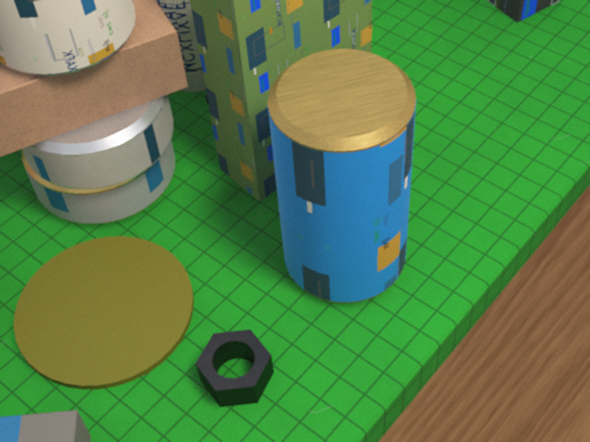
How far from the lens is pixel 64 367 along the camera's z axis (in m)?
0.447

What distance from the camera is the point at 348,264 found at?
436 millimetres

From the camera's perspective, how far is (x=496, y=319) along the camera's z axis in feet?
4.220

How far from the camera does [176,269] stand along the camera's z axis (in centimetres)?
48.2

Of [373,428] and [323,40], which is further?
[323,40]

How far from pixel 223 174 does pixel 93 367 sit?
14.5cm

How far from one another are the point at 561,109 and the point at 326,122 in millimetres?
229

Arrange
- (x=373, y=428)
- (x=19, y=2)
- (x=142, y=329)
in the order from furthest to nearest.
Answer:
1. (x=142, y=329)
2. (x=373, y=428)
3. (x=19, y=2)

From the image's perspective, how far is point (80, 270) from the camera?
1.593 ft

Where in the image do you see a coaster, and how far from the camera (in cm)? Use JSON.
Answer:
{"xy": [103, 312], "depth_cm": 46.7}

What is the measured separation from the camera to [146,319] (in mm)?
463

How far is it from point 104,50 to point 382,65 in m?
0.134

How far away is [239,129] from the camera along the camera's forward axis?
479mm

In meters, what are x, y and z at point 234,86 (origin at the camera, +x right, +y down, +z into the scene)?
(-0.031, -0.069, 0.454)

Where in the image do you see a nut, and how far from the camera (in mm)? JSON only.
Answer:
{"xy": [227, 352], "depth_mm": 442}

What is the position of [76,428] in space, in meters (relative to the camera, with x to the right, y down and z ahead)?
(-0.099, 0.094, 0.401)

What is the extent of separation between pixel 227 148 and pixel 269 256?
0.224 ft

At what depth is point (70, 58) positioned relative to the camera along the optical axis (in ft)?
1.373

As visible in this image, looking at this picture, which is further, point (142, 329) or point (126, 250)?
point (126, 250)
